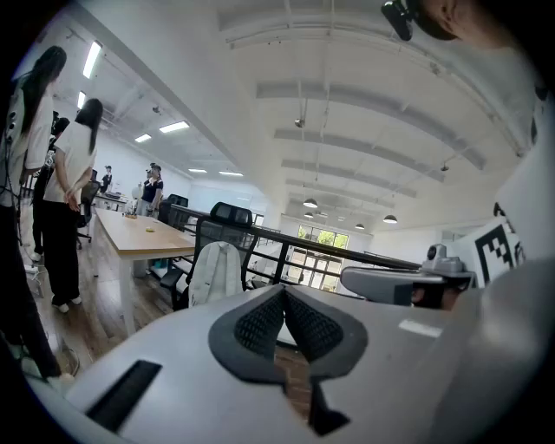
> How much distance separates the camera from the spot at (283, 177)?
Depth: 553.0 centimeters.
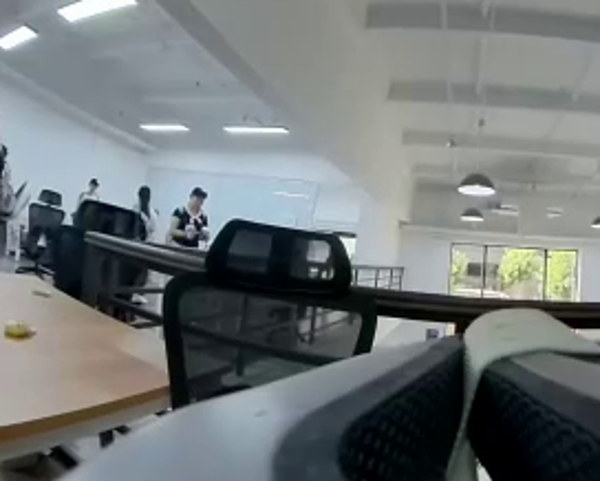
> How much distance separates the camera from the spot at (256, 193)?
Depth: 558.7 centimeters.
